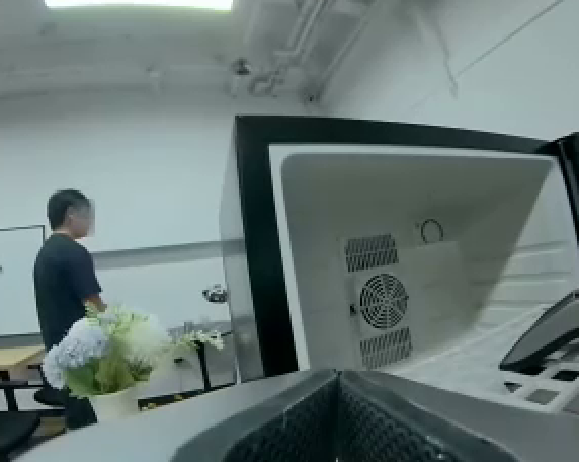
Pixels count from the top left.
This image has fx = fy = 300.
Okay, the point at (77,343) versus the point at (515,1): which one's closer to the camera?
The point at (77,343) sits closer.
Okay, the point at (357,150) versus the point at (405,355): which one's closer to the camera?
The point at (357,150) sits closer.
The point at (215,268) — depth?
The depth is 114.7 in.
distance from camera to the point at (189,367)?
It's roughly 104.4 in from the lens.
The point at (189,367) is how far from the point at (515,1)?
My estimate is 141.3 in.
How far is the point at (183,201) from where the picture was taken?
Roughly 111.9 in.
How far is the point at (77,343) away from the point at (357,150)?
Around 15.7 in, point to point.
